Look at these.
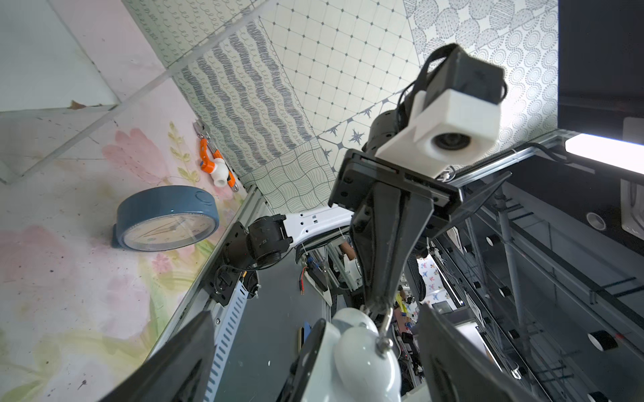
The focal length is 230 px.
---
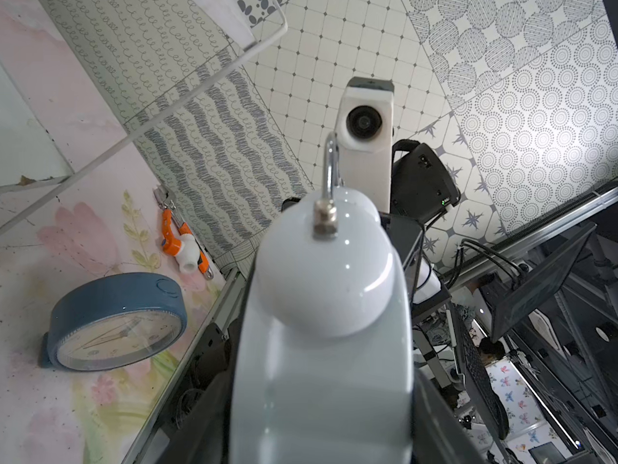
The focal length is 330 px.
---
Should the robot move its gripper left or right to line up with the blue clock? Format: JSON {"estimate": "left"}
